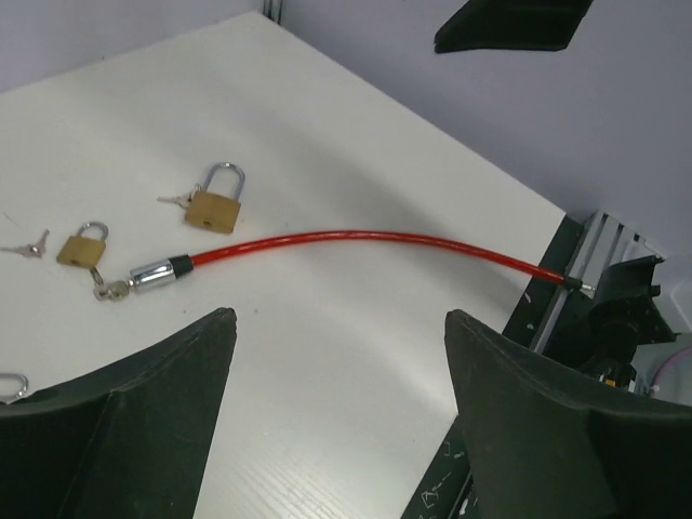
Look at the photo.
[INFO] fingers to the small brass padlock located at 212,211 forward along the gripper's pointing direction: 28.7 cm
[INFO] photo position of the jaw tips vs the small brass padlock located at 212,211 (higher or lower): lower
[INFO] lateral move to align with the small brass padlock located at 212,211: left: 15.7 cm
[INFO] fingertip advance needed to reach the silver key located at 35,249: 21.1 cm
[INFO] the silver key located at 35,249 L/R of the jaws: left
